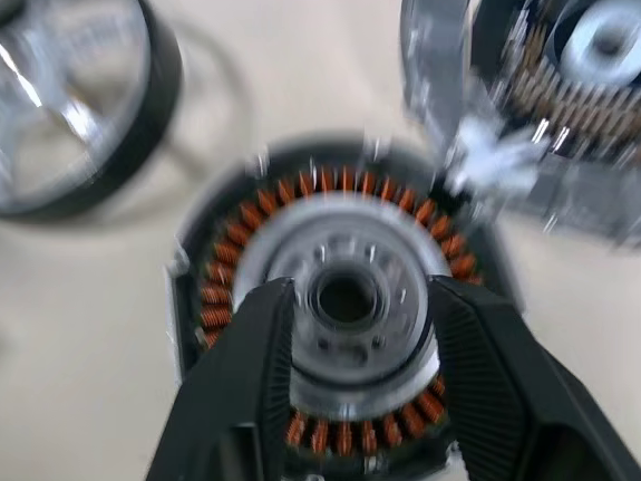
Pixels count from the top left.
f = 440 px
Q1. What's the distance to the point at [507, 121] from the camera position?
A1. approx. 4.4 inches

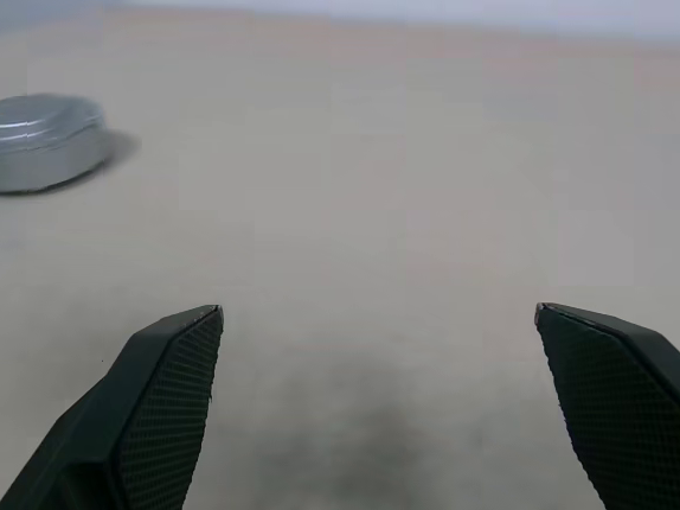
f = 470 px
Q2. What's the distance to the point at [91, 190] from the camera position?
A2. approx. 10.7 inches

